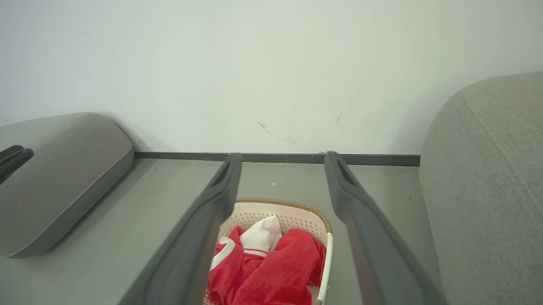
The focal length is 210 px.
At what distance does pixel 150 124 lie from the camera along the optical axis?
943 mm

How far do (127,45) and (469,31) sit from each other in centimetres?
91.1

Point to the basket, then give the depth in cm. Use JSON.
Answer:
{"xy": [297, 217], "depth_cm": 49.4}

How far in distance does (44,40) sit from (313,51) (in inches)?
41.97

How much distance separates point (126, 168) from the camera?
3.272ft

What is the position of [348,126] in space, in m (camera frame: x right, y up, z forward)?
(0.228, 0.074, 0.621)

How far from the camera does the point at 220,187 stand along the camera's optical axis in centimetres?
8.7

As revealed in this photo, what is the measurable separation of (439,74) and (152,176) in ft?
3.646

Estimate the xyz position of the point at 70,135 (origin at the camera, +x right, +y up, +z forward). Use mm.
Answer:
(-764, 60, 776)

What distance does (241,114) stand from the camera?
0.725 meters

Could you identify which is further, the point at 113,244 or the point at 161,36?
the point at 113,244

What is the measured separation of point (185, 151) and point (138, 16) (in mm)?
561

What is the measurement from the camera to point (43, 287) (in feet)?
2.090

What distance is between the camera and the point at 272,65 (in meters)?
0.571

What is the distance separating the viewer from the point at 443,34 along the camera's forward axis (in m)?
0.405

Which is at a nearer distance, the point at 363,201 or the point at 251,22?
the point at 363,201

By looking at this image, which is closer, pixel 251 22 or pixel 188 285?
pixel 188 285

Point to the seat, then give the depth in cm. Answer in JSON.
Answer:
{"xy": [488, 169], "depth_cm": 24.2}

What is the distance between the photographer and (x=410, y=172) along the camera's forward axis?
634 millimetres
